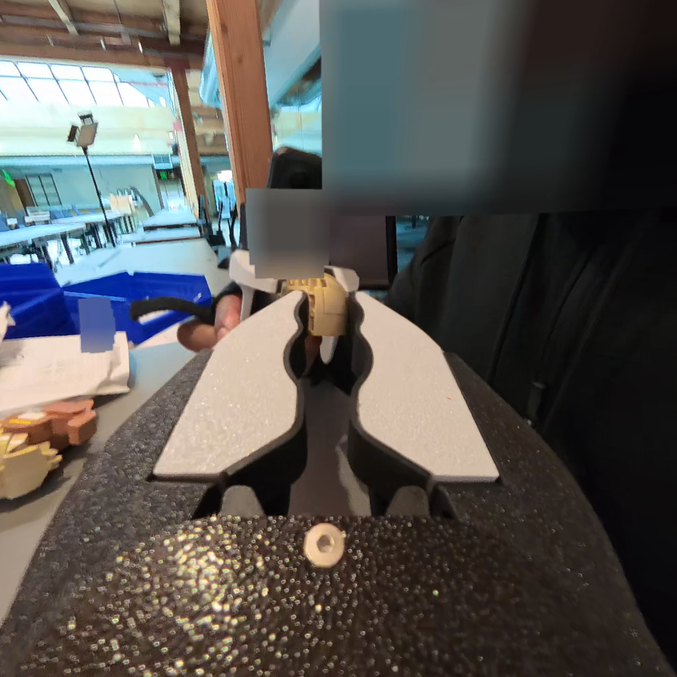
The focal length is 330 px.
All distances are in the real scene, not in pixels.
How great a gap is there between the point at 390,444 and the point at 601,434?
0.180m

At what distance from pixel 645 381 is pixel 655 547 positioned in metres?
0.079

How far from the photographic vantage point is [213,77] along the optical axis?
4314 mm

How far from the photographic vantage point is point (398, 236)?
4.159 meters

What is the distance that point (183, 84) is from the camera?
183.35 inches

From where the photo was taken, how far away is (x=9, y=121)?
14.957 feet

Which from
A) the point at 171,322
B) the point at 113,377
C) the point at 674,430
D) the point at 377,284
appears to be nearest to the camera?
the point at 674,430

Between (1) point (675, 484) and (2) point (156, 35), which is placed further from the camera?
(2) point (156, 35)

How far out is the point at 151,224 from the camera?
3.837 m

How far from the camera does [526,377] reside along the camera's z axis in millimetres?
238

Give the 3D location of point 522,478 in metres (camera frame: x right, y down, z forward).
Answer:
(0.035, 0.027, 0.065)

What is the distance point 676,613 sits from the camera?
15.9 cm

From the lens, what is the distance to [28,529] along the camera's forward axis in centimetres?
22.0

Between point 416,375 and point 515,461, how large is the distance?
0.093ft

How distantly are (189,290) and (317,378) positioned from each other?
0.596 metres

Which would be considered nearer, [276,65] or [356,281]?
[356,281]

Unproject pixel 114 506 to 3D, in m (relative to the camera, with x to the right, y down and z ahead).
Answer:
(-0.039, 0.029, 0.058)
